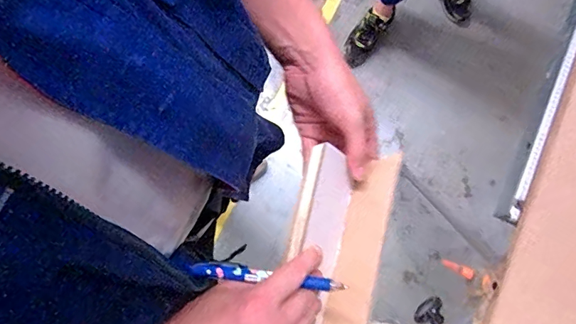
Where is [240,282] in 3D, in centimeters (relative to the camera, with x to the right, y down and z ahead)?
(-4.0, 10.2, 35.5)

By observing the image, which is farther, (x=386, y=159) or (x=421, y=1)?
(x=421, y=1)

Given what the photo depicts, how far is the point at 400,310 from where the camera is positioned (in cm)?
134.9

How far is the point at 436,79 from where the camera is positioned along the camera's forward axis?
60.57 inches

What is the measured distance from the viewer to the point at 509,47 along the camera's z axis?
1.494 m

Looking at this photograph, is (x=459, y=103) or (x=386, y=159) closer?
(x=386, y=159)

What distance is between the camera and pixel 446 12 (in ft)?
5.059

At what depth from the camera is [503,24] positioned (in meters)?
1.487

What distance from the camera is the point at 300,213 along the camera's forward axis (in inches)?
14.68

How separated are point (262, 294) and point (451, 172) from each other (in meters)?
1.310

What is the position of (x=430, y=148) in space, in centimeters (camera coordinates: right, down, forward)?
(50.1, -4.9, 147.5)

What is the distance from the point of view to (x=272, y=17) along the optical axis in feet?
1.318

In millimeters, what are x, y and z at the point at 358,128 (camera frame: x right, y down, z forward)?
(69, -32, 412)

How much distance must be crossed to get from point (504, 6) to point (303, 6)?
4.464 ft

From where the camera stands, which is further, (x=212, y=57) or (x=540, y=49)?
(x=540, y=49)

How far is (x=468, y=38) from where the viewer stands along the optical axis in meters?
1.544

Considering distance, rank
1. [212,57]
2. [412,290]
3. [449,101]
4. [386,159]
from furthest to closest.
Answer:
[449,101]
[412,290]
[386,159]
[212,57]

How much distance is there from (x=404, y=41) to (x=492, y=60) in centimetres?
32.2

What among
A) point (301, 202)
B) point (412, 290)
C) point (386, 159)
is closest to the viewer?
point (301, 202)

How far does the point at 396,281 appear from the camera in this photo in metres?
1.383

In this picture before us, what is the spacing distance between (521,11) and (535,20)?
0.192ft

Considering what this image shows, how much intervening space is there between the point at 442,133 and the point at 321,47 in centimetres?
120.4

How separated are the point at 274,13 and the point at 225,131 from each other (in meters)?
0.141
